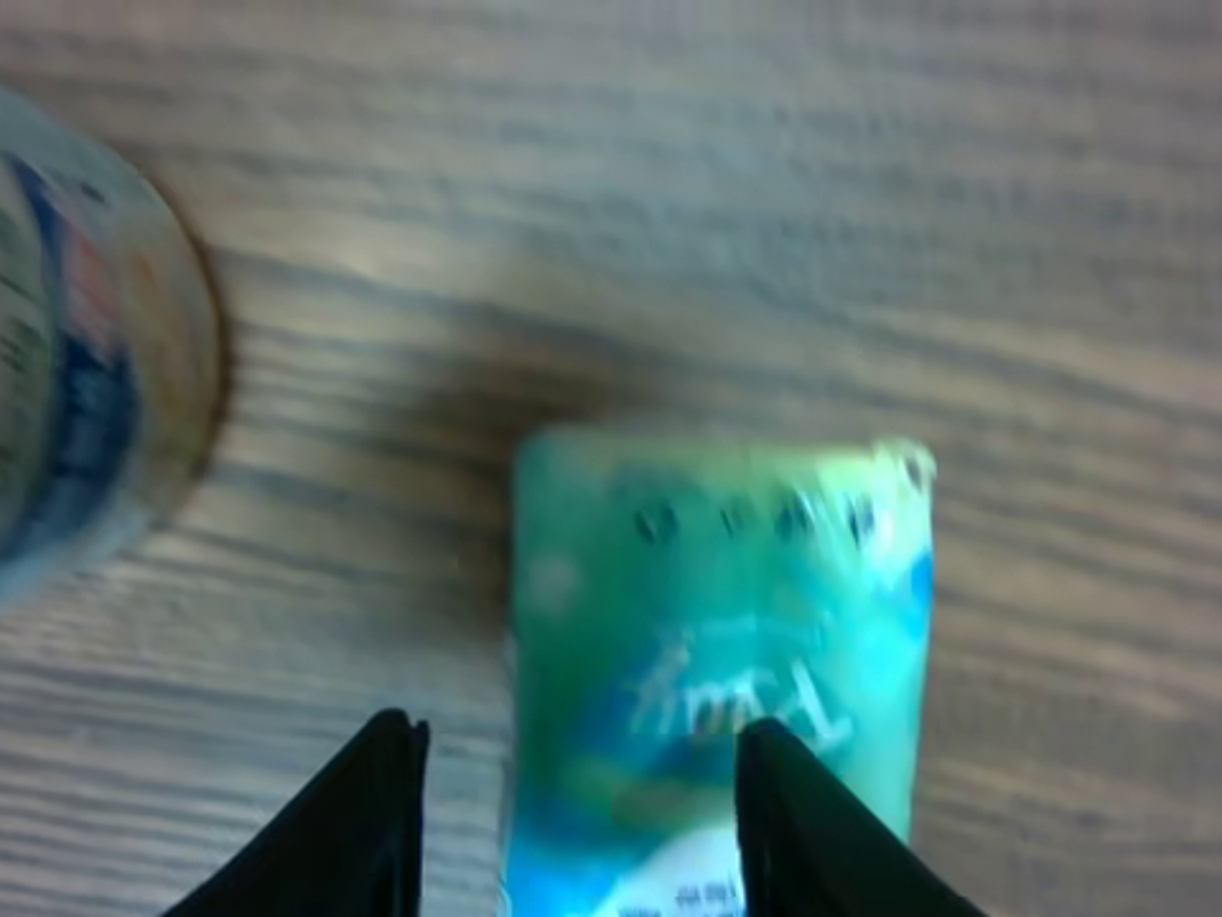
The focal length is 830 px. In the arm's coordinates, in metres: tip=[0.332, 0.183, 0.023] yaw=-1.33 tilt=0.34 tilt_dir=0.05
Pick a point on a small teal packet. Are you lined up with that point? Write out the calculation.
Small teal packet: at (726, 559)
Spot straight below the gripper: (601, 752)
Offset right in the picture ≈ 0.015 m
Offset up in the picture ≈ 0.023 m
Picture right, in the arm's axes = (cos(yaw), sin(yaw)) = (cos(-1.33), sin(-1.33)) = (0.238, -0.971)
Picture up, in the arm's axes = (-sin(yaw), cos(yaw)) = (0.971, 0.238)
Move = offset right * picture right + offset up * picture up = 0.015 * (0.238, -0.971) + 0.023 * (0.971, 0.238) = (0.026, -0.009) m
New position = tip + move = (0.332, 0.183) + (0.026, -0.009) = (0.358, 0.174) m
Length of the move = sqrt(0.026^2 + (-0.009)^2) = 0.028 m
Lined up (within 0.02 m)? 0.028 >= 0.02, so no
